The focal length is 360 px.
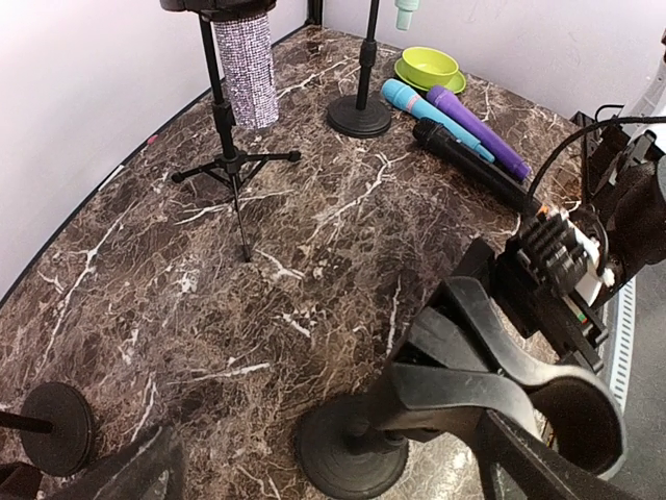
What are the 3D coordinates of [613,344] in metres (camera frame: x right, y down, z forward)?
(0.402, 0.129, 0.372)

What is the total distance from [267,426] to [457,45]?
0.872 metres

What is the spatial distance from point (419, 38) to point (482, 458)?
923mm

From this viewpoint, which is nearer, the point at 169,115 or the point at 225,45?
the point at 225,45

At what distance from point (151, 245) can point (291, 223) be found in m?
0.191

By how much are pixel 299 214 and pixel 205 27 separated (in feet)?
0.865

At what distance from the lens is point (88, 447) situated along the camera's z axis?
0.288m

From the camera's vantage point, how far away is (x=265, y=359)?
1.204ft

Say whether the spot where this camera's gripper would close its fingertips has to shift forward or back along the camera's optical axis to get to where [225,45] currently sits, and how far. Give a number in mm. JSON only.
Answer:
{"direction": "forward", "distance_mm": 119}

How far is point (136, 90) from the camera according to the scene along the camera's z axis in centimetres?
49.2

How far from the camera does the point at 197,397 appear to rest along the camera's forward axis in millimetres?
341

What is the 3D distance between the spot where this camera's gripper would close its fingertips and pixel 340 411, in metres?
0.261

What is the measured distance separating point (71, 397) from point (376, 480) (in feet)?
1.125

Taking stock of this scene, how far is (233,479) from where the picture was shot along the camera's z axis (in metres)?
0.299

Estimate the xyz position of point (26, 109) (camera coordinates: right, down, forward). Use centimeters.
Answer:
(-39.3, -18.6, 33.1)

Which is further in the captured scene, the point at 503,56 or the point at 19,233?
the point at 503,56

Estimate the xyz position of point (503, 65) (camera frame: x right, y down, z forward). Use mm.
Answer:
(428, -446, 704)

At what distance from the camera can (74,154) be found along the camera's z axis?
44.0 centimetres

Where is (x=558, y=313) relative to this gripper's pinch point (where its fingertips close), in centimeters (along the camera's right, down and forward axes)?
(14.4, -1.5, 9.7)

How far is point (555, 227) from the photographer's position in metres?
0.145

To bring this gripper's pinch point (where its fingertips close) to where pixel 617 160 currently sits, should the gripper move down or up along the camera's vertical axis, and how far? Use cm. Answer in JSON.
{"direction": "up", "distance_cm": 13.3}

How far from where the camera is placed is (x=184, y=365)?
359 millimetres

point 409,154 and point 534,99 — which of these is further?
point 534,99

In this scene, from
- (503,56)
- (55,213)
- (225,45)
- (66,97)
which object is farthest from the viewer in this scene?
(503,56)

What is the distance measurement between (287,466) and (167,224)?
338 mm

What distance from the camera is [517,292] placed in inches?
9.32

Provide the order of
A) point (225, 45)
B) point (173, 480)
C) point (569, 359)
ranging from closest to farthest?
point (173, 480)
point (569, 359)
point (225, 45)
